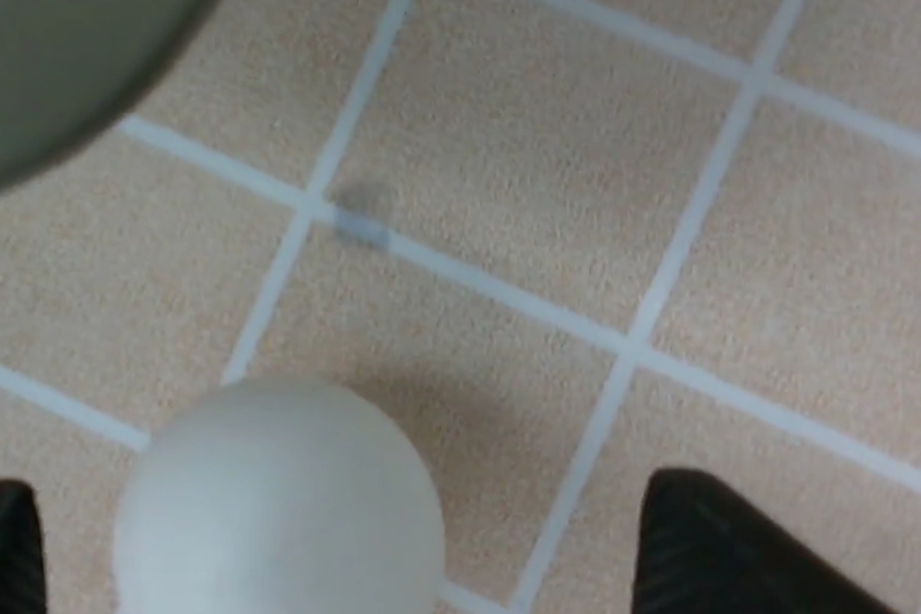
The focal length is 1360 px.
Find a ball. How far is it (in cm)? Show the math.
Position in the image: (282, 529)
Endpoints: (114, 550), (443, 550)
Size in pixels = 443 − 114 = 329 px
Actual size ≈ 3.8 cm
Depth = focal length × actual size / size in pixels = 1360 × 3.8 / 329 = 15.7 cm
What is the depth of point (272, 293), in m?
0.186
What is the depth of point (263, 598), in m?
0.148
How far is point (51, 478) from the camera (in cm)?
18.8
